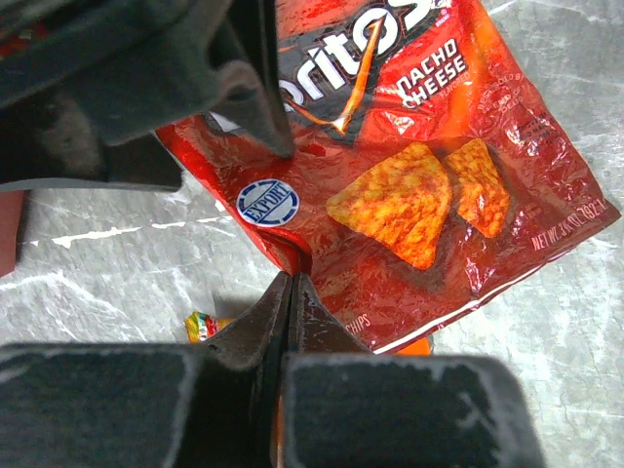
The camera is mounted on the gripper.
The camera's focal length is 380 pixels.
Input: What's the distance from my viewpoint to the spot at pixel <257, 136>? Use a full sentence.
Output: Along the camera's viewing axis, the spot at pixel <257, 136> is 134mm out.
Input: What's the camera depth reading for the spot at pixel <414, 266>? Use a full sentence.
Output: The spot at pixel <414, 266> lies at roughly 169mm from the camera.
Input: Based on this photo, what's the distance between the spot at pixel <414, 266> and the spot at pixel <475, 88>? Use a full sentence.
Output: Measured point to point, the spot at pixel <414, 266> and the spot at pixel <475, 88> are 90mm apart.
Input: Estimate how far the spot at pixel <352, 88> lies from the spot at pixel <543, 33> in the physical scene. Use a full sentence.
Output: Between the spot at pixel <543, 33> and the spot at pixel <352, 88>, the distance is 91mm.
Input: Tell me if the spot at pixel <475, 88> is nearer to the camera than 100mm.
Output: no
Input: Along the viewing direction, how far away is the spot at pixel <393, 67>? Use a full sentence.
Output: The spot at pixel <393, 67> lies at roughly 183mm from the camera.
Input: From where this photo was taken, how far away is the spot at pixel <510, 66>? Use a full sentence.
Output: The photo places the spot at pixel <510, 66> at a depth of 177mm.
Input: In this picture, how far from the camera is the spot at pixel <352, 88>? Use a full sentence.
Output: The spot at pixel <352, 88> is at a depth of 187mm.
